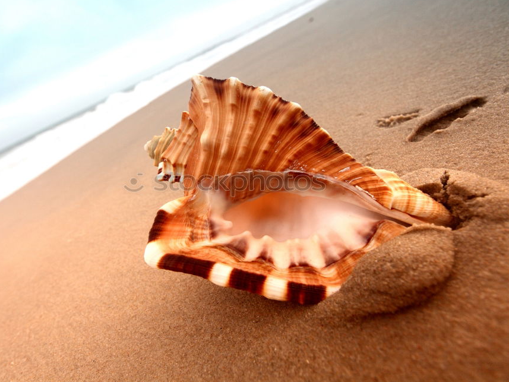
Query: What distance is the shell opening @ <294, 223> from the camera at? Use metres.
Result: 0.161 m.
Query: Looking at this photo, would you say the spot at pixel <268, 288> is nearer to the camera than the spot at pixel <182, 139>? Answer yes or no.
Result: Yes.
Query: does the spot at pixel <370, 297> exceed 0.26 m in distance from the camera
Answer yes or no.
Result: No.
Query: the depth at the spot at pixel <271, 259>? Use metres.
Result: 0.143 m.
Query: Estimate, in the real 3D scene, the distance from the spot at pixel <370, 297> to the shell opening @ <294, 223>. Use metres.
Result: 0.050 m.
Query: Estimate, in the real 3D scene, the distance from the spot at pixel <182, 139> to the spot at pixel <271, 259>. Use metres.
Result: 0.081 m.
